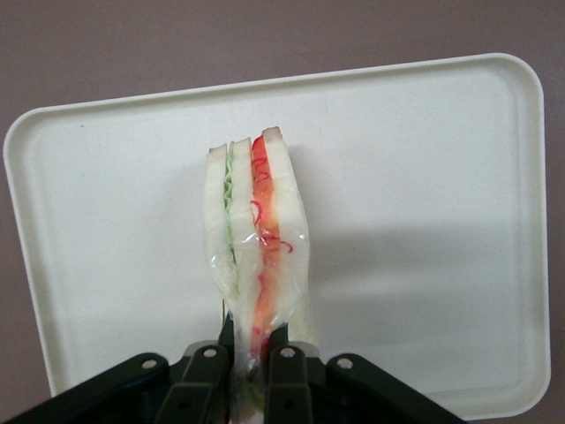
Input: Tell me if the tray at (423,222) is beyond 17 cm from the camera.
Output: Yes.
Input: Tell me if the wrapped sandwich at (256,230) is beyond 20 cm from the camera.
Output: No.
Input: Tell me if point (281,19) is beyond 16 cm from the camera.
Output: Yes.
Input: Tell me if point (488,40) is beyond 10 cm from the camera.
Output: Yes.
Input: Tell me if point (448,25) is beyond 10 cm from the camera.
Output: Yes.
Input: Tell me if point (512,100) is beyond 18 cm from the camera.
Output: Yes.
